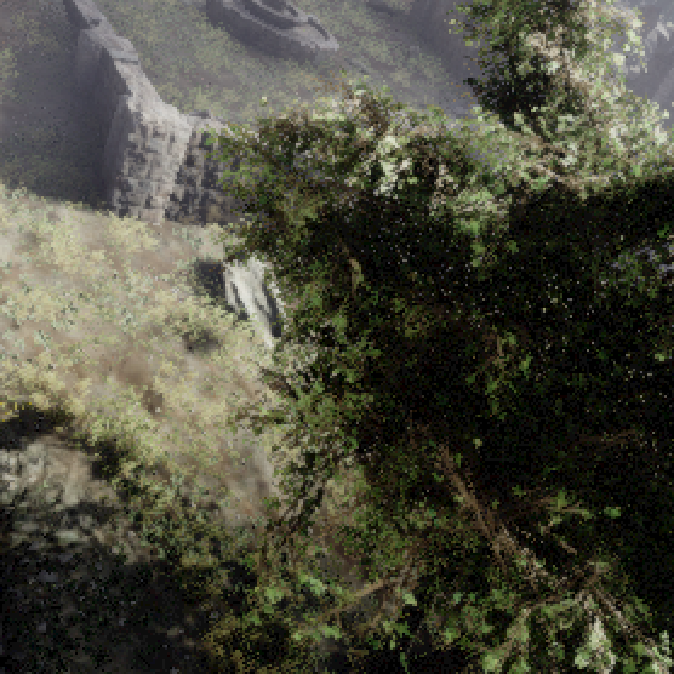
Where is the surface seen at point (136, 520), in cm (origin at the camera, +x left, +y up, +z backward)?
(289, -252, -1174)

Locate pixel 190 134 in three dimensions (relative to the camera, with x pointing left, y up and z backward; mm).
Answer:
(3228, 4507, -16478)

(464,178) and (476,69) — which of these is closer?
(464,178)

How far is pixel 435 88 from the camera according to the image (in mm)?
33923

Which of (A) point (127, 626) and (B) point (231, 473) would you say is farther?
(B) point (231, 473)

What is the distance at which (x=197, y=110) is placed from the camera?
21.9 m

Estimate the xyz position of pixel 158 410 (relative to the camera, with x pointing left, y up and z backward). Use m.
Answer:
(3.04, -1.14, -13.54)

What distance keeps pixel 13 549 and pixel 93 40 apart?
45.0ft

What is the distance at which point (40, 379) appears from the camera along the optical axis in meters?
12.6

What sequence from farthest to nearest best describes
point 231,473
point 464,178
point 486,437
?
point 231,473, point 464,178, point 486,437

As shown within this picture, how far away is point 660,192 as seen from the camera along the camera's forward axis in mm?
6067

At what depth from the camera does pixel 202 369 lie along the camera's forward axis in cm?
1486

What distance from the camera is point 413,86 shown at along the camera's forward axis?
33055 millimetres

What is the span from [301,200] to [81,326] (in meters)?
9.26

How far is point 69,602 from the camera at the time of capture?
1039 centimetres

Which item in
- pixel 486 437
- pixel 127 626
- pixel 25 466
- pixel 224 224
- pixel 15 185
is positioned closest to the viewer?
pixel 486 437

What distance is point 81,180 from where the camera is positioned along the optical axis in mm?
17050

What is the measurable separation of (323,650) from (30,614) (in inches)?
161

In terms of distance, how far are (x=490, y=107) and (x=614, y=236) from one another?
251 centimetres

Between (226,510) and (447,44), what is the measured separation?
104ft

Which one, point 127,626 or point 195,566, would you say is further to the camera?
point 195,566

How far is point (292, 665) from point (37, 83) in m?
15.3

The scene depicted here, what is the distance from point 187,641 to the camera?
1082 cm
